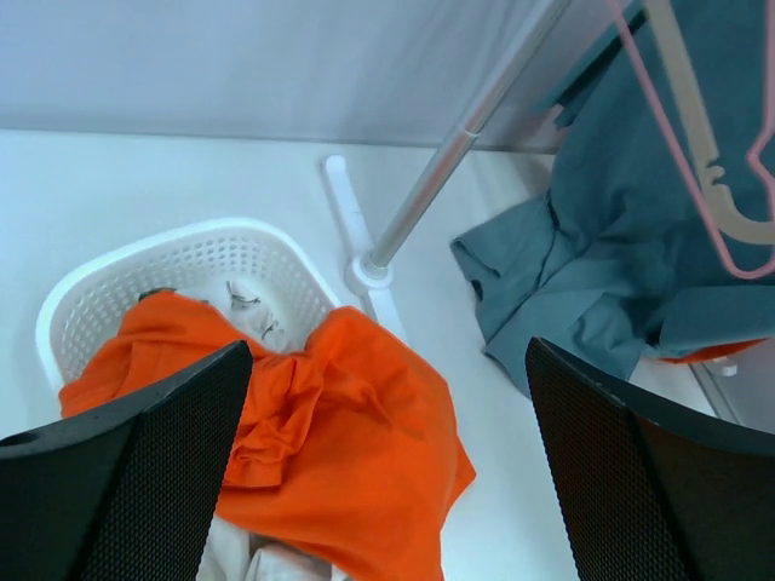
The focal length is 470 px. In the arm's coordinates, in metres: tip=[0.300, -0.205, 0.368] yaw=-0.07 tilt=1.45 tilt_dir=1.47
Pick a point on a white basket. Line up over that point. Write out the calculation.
White basket: pixel (81, 314)
Going straight down, the gripper lands at: (291, 491)
Error right in the picture ≈ -0.197 m
Error up in the picture ≈ 0.143 m
Picture right, in the arm's axes = (cos(yaw), sin(yaw)) = (cos(-0.07), sin(-0.07)) = (0.998, -0.070)
Picture up, in the arm's axes = (-sin(yaw), cos(yaw)) = (0.070, 0.998)
Move = error right × picture right + error up × picture up = -0.197 × (0.998, -0.070) + 0.143 × (0.070, 0.998) = (-0.187, 0.157) m
New position = tip + move = (0.300, -0.205) + (-0.187, 0.157) = (0.113, -0.048) m
Length of the move = √((-0.187)² + 0.157²) = 0.244 m
Lined up to begin with (within 0.02 m)? 0.244 ≥ 0.02, so no
